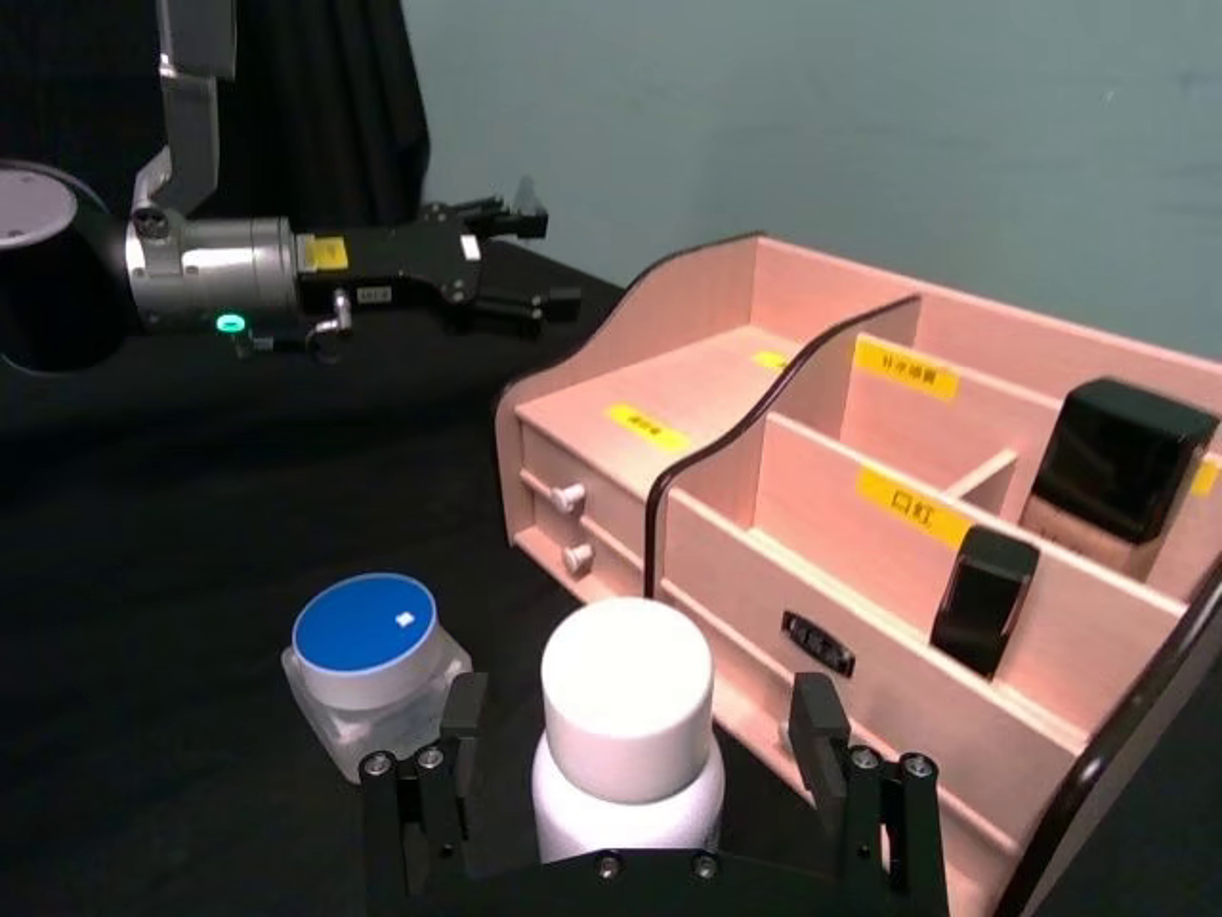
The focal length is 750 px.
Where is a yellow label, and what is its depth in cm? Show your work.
Position in the image: (902, 367)
Edges: (855, 350), (955, 388)
Apparent span = sqrt((955 - 855)^2 + (388 - 350)^2) = 107 px
Physical span: about 4.8 cm
Depth = focal length * physical span / apparent span = 750 * 4.8 / 107 = 33.6 cm
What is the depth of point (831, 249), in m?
0.57
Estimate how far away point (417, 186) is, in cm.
104.2
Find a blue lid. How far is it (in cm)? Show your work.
Position in the image: (367, 621)
Edges: (295, 645), (433, 599)
Apparent span = sqrt((433 - 295)^2 + (645 - 599)^2) = 145 px
Physical span: about 5.3 cm
Depth = focal length * physical span / apparent span = 750 * 5.3 / 145 = 27.4 cm
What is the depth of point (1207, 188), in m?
0.38
